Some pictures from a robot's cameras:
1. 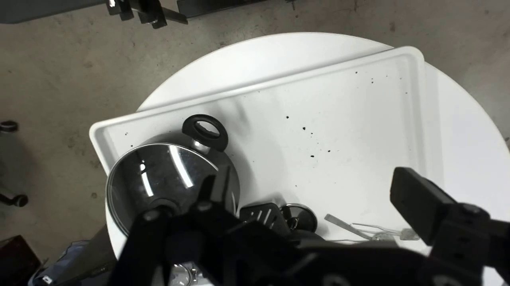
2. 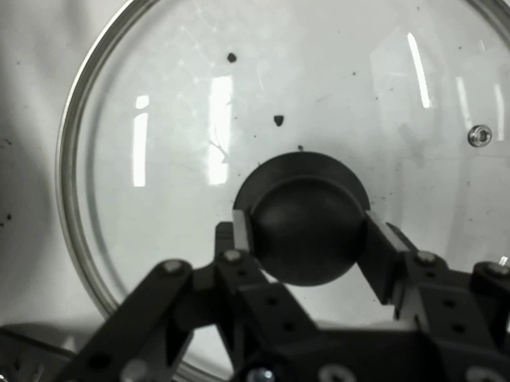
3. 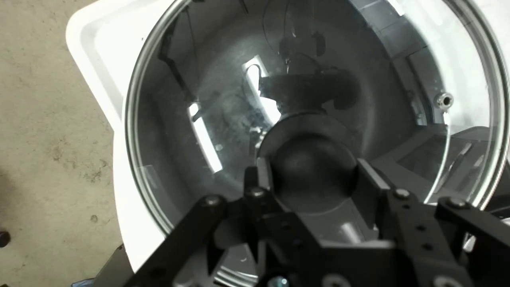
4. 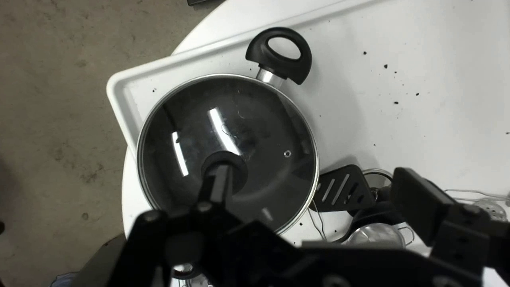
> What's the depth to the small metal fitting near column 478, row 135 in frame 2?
0.195 m or so.
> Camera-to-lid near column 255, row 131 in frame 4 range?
It's about 0.385 m away.
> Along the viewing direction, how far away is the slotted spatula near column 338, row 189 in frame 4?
The slotted spatula near column 338, row 189 in frame 4 sits about 0.474 m away.
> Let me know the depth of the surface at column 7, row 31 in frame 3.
The camera is 1.013 m from the surface at column 7, row 31 in frame 3.
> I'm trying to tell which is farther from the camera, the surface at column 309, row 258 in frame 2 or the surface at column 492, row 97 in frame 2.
The farther one is the surface at column 492, row 97 in frame 2.
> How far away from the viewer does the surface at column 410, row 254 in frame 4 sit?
0.095 m or so.
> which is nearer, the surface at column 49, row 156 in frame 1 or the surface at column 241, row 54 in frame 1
It looks like the surface at column 241, row 54 in frame 1 is nearer.
